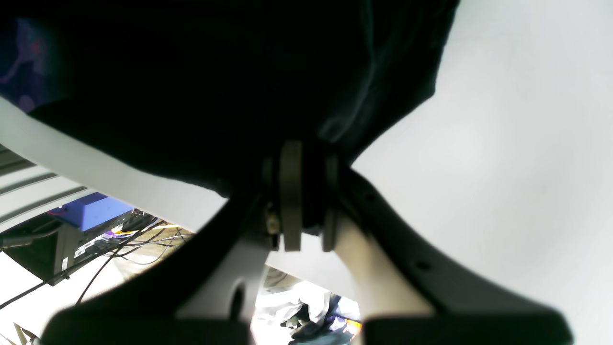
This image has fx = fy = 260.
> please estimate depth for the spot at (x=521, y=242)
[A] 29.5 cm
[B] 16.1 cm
B
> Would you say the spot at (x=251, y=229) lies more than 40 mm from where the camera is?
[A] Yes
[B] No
A
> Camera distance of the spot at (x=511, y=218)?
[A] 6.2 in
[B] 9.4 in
A
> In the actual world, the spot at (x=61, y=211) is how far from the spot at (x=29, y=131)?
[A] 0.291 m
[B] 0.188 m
B
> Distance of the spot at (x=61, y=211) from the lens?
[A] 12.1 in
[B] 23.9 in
A
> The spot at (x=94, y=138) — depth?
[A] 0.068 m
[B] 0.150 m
B
